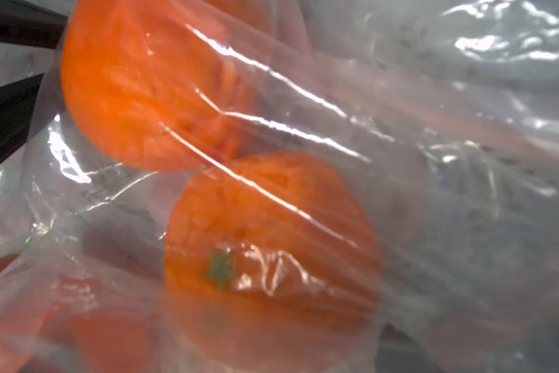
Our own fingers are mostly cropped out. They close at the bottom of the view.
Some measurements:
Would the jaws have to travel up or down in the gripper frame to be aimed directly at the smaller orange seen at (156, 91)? Up
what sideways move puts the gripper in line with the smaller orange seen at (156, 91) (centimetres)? Left 2.6 cm
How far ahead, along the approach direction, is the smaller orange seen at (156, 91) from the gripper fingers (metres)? 0.050 m
